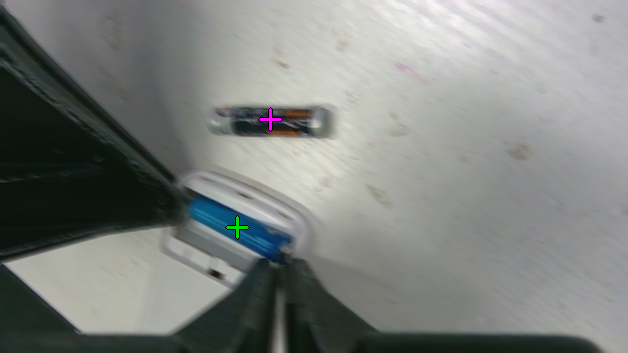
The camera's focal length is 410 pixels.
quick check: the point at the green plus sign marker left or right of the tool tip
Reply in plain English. I'm going with left.
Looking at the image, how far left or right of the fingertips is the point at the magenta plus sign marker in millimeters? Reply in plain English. Looks like 3 mm left.
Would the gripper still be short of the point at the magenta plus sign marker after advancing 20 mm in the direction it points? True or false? True.
